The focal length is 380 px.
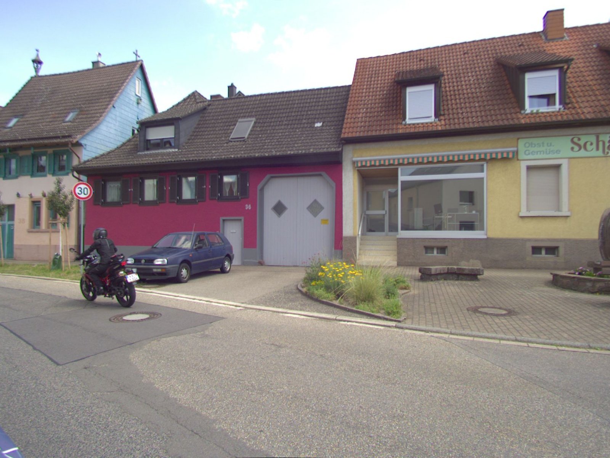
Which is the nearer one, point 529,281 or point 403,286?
point 403,286

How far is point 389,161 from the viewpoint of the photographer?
46.9 ft

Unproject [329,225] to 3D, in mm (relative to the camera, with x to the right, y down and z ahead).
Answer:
(966, -123, 15274)

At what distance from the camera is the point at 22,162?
64.2 ft

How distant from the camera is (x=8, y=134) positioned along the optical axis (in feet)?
68.7

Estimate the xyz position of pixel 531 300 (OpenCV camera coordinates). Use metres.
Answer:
(4.33, 1.34, 7.61)

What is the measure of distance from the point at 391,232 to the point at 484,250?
13.1 feet

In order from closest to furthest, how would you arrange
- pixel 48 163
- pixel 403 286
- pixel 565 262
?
pixel 403 286
pixel 565 262
pixel 48 163

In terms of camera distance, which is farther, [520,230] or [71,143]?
[71,143]

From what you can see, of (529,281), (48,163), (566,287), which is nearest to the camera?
(566,287)

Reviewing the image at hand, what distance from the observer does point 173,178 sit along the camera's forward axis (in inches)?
663

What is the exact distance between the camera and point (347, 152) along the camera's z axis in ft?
48.8

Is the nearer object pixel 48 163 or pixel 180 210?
pixel 180 210

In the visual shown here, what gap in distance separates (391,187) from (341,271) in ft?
26.9

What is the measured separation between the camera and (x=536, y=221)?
13.1 metres

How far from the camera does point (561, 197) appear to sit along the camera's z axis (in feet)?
42.9

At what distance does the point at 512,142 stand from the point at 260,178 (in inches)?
364

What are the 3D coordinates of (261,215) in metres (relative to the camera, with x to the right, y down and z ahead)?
(-1.86, -0.54, 15.96)

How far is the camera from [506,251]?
13.3 m

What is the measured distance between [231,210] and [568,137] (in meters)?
12.3

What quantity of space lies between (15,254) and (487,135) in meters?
22.9

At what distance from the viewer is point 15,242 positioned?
63.4 feet

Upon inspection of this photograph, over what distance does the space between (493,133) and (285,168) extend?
757 centimetres
